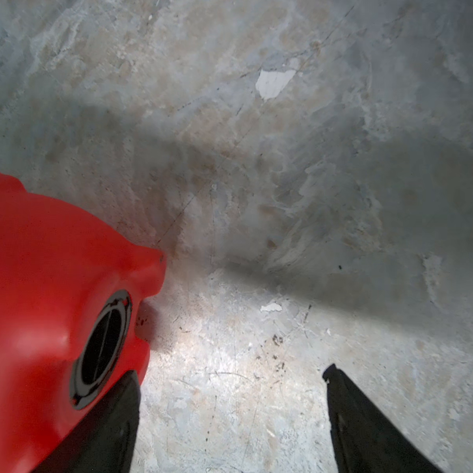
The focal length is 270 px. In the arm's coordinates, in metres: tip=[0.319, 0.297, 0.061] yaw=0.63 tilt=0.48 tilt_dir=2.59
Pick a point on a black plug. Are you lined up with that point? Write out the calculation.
Black plug: at (102, 347)
Where the gripper would land: (247, 327)
Gap right in the image ≈ -0.053 m
Gap up in the image ≈ 0.007 m (as if seen from straight overhead; perspective puts the point's pixel below the landing spot)
Image right, in the arm's axes = (cos(yaw), sin(yaw)) = (cos(0.63), sin(0.63)) = (0.808, 0.589)
Image up, in the arm's axes = (-sin(yaw), cos(yaw)) = (-0.589, 0.808)
Move = gap right × image right + gap up × image up = -0.053 × (0.808, 0.589) + 0.007 × (-0.589, 0.808) = (-0.047, -0.026) m
Target = tip + move = (0.319, 0.297) + (-0.047, -0.026) = (0.272, 0.271) m
Distance to move = √((-0.047)² + (-0.026)²) = 0.054 m
Lined up (within 0.02 m)? 0.054 ≥ 0.02, so no
